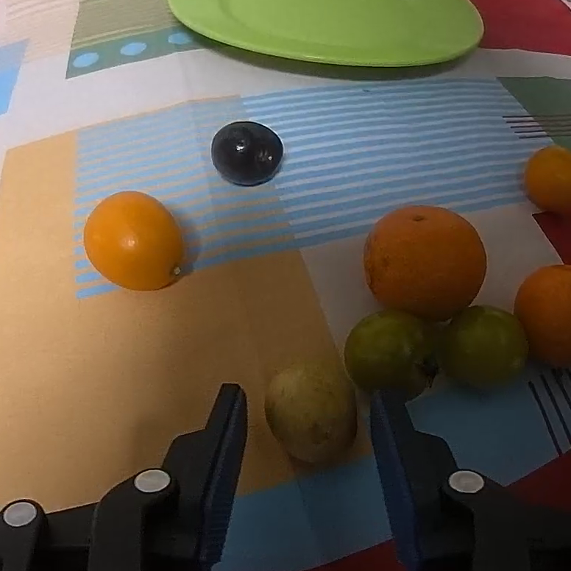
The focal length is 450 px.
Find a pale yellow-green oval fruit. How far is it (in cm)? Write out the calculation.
Position in the image: (311, 418)
Edge pixels: (271, 433), (355, 393)
Apparent span = √((355 − 271)² + (433 − 393)²) = 93 px
Actual span ≈ 2.4 cm
Distance = focal length × actual span ÷ apparent span = 450 × 2.4 ÷ 93 = 11.6 cm
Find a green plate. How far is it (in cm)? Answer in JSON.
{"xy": [325, 2], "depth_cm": 28.0}
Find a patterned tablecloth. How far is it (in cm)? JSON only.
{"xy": [137, 371], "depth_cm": 13.9}
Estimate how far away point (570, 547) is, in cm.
5.7
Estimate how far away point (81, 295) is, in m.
0.15
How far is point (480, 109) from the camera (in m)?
0.23
